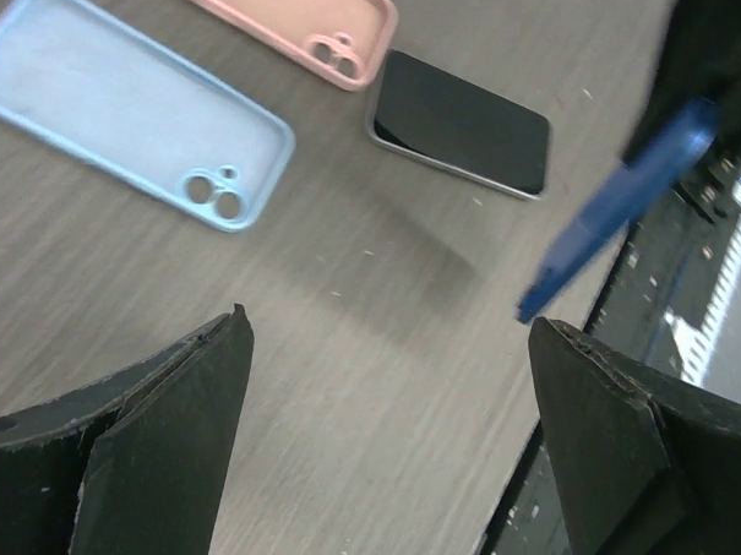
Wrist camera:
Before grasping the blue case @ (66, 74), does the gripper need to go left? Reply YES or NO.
YES.
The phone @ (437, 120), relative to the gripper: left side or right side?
Right.
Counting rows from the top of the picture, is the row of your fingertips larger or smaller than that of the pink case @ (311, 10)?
Larger.
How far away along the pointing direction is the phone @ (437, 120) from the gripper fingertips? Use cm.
Around 23.2 centimeters.
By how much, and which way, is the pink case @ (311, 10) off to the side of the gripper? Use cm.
5.6 centimeters to the left.
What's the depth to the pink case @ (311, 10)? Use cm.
Around 34.4 centimeters.
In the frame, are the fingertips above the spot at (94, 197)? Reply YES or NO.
NO.
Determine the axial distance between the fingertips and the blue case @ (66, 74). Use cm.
Around 17.1 centimeters.
